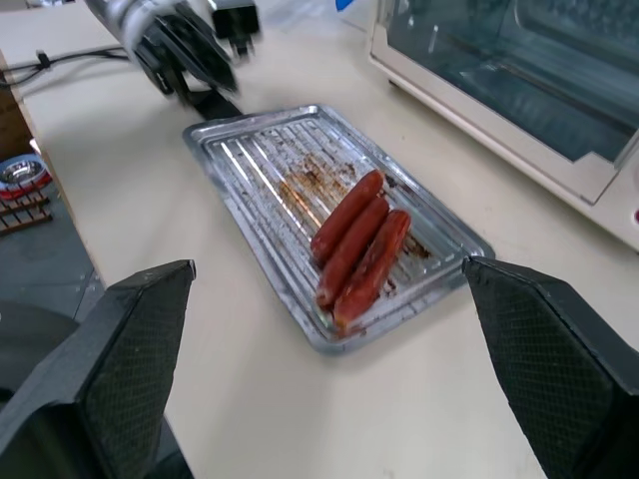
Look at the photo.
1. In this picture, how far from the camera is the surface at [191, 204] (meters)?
0.300 m
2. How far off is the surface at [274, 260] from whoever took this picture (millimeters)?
258 mm
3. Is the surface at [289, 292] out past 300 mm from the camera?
no
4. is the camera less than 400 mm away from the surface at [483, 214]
yes
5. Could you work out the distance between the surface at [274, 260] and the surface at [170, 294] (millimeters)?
173 mm
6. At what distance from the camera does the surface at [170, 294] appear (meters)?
0.085 m
